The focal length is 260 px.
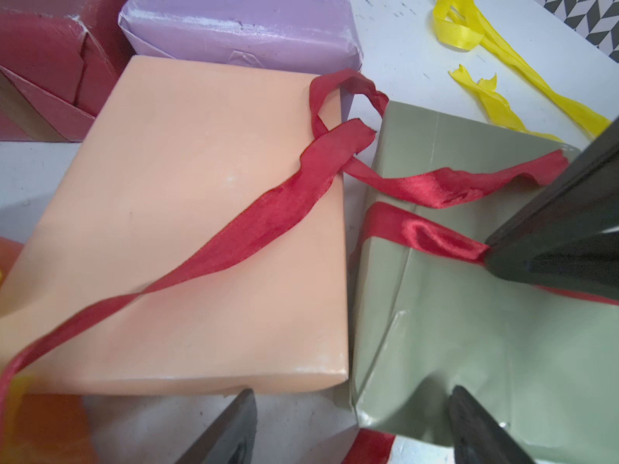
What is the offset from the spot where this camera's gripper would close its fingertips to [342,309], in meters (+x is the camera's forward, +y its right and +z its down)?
(0.013, 0.005, -0.024)

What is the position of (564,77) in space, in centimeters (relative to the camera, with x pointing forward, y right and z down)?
(33.1, 34.7, -19.8)

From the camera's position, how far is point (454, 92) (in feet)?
0.966

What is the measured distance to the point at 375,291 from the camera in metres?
0.113

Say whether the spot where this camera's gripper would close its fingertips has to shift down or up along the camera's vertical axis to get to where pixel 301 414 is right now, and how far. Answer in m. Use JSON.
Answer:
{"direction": "down", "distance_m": 0.039}

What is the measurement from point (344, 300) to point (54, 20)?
0.204 metres

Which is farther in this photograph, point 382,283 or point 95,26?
point 95,26

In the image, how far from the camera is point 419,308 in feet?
0.365

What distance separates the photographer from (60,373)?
9.5cm

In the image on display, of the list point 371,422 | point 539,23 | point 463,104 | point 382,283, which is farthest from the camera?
point 539,23

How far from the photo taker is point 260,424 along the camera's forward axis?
0.136m

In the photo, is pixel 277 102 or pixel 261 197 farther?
pixel 277 102

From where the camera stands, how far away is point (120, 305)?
0.105 m

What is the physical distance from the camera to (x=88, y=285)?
0.109 m

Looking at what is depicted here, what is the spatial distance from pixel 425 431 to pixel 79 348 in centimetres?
12.7

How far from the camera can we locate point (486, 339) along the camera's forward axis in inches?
3.98

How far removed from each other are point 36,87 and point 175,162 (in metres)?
0.120

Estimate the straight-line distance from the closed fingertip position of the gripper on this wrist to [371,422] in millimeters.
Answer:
17

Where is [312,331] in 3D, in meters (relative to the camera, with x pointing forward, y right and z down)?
(0.102, 0.002, 0.037)

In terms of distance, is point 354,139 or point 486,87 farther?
point 486,87

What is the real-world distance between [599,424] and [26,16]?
1.042ft

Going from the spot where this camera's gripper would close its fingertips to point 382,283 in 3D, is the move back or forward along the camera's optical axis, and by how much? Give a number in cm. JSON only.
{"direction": "forward", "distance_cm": 2.2}

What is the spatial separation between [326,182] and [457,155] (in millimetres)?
79

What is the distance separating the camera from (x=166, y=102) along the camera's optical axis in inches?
6.08

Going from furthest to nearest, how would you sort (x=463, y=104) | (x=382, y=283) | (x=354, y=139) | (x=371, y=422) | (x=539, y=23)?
(x=539, y=23)
(x=463, y=104)
(x=354, y=139)
(x=382, y=283)
(x=371, y=422)

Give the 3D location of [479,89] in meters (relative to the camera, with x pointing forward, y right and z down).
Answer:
(0.289, 0.197, -0.154)
